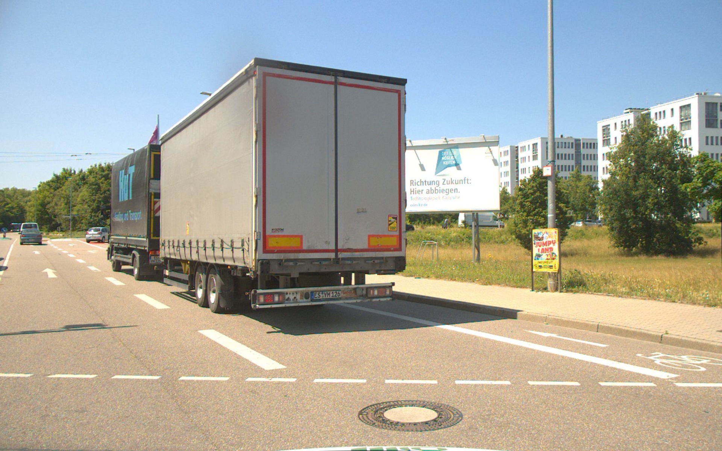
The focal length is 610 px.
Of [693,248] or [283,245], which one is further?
[693,248]

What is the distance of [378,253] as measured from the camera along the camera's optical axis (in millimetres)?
9075

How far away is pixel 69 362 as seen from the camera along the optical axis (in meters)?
7.00

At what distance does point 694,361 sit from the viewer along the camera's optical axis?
22.1ft

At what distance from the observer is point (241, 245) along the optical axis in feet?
29.3

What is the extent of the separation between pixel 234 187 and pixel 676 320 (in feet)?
22.3

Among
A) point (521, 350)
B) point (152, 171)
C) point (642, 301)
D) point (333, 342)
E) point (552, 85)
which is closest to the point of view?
point (521, 350)

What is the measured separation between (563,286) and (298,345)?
668 cm

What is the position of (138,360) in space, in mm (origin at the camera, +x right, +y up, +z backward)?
(-2667, -1551, -7097)

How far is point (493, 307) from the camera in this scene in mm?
10816

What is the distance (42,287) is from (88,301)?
4.06 metres

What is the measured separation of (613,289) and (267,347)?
7.20m

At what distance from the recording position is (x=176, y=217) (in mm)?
13301

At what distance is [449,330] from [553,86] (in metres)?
6.27

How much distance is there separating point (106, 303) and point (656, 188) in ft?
180

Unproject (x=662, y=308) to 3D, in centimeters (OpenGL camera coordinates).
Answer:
(477, -133, -982)

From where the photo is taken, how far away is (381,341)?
27.6 feet

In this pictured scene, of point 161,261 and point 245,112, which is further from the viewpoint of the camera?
point 161,261

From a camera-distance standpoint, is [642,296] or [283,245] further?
[642,296]

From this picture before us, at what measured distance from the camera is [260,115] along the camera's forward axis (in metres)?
8.33

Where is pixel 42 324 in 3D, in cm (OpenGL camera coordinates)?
(-530, -160, -992)

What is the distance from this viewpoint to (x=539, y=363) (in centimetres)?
681

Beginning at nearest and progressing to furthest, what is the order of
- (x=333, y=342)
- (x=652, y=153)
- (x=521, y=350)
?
(x=521, y=350)
(x=333, y=342)
(x=652, y=153)
